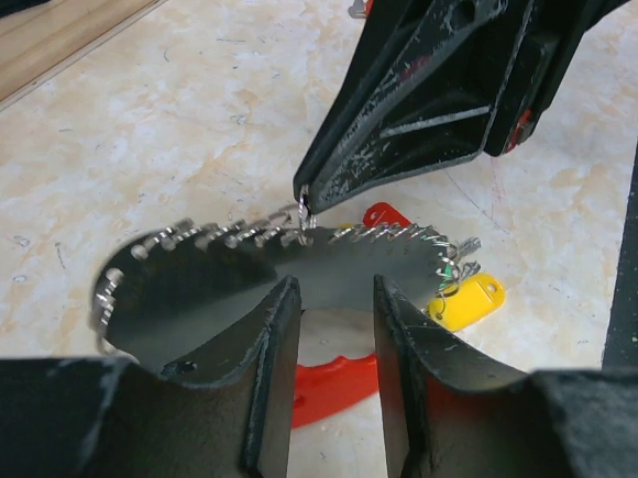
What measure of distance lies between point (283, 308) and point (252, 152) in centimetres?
19.7

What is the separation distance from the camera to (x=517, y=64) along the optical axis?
0.148 m

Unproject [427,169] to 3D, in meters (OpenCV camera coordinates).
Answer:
(0.044, -0.028, 0.171)

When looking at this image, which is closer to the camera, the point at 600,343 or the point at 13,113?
the point at 600,343

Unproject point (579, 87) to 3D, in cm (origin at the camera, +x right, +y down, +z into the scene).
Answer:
(21.9, -12.8, 34.9)

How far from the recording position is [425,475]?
0.068 m

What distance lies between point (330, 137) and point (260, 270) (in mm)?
52

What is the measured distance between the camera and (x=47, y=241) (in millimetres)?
247

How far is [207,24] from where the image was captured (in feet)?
1.232

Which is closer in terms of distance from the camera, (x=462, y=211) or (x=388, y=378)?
(x=388, y=378)

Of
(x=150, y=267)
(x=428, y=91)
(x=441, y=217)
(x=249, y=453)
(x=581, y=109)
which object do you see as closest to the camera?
(x=249, y=453)

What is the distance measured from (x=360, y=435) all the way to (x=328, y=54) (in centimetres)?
29.4

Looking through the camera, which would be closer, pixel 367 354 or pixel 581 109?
pixel 367 354

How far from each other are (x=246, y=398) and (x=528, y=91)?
0.146m

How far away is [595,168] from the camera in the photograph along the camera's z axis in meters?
0.297

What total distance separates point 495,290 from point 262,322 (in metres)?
0.168

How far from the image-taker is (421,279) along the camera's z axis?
17.7cm

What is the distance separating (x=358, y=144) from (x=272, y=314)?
0.068 meters

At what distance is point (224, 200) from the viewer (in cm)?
26.7

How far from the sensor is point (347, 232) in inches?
6.16

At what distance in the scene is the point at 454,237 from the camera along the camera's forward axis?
0.848 ft

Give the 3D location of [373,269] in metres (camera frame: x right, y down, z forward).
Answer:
(0.021, 0.012, 0.168)

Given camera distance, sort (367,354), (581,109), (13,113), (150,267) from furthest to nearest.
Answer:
(581,109) → (13,113) → (367,354) → (150,267)
